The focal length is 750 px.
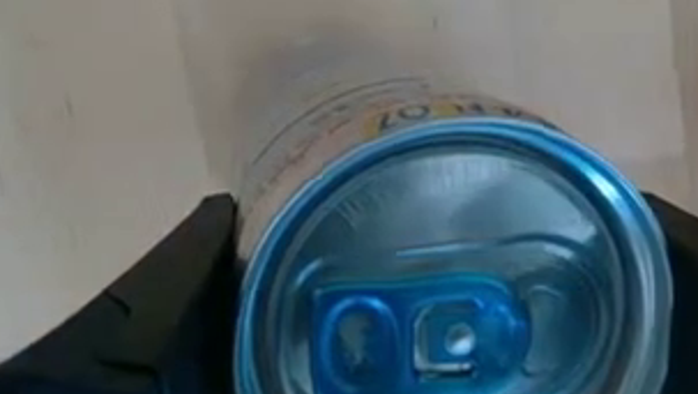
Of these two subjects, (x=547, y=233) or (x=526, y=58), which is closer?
(x=547, y=233)

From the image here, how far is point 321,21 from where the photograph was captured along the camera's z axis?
0.21m

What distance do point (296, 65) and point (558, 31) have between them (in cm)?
7.5

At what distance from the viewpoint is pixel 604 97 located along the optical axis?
0.708 feet

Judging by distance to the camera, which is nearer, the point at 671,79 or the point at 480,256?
the point at 480,256

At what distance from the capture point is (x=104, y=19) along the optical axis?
20.4 centimetres

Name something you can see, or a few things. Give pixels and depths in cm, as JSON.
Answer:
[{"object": "blue-topped can", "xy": [445, 312], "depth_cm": 8.4}]

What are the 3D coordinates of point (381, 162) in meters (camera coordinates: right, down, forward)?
(0.004, -0.004, 0.082)

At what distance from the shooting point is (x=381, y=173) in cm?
8.2

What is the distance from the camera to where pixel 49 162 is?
215 mm

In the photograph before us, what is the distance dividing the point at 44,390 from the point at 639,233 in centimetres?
6.3

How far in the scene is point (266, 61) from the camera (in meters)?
0.21

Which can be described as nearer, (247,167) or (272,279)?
(272,279)

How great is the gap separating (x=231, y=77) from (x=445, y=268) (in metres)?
0.14

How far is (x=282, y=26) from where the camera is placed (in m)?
0.21

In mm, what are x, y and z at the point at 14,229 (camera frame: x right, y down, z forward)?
(-96, 9, 220)

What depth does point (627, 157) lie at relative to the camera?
0.22 m

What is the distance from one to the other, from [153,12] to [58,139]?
45mm
